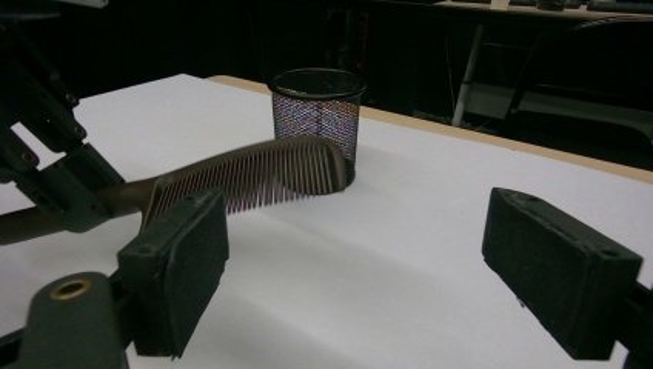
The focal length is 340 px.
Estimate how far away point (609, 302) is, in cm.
6.2
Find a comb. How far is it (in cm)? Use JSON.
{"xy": [287, 169], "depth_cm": 17.5}
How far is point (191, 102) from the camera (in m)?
0.524
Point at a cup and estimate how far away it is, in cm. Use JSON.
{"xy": [325, 113], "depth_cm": 27.8}
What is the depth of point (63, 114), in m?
0.189
